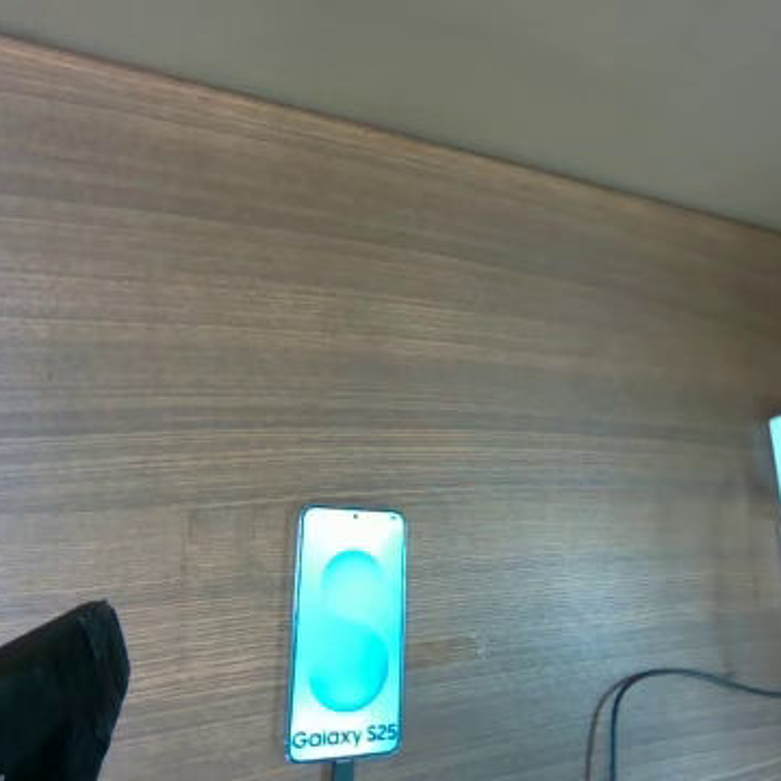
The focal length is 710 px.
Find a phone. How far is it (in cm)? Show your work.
Location: (352, 541)
Opposite edges: (293, 633), (401, 637)
Size in pixels = √((401 − 293)² + (637 − 633)²) = 108 px
Real size ≈ 6.7 cm
Depth = focal length × real size / size in pixels = 710 × 6.7 / 108 = 44.0 cm
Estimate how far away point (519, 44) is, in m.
0.467
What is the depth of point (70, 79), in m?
0.434
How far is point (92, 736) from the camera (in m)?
0.087
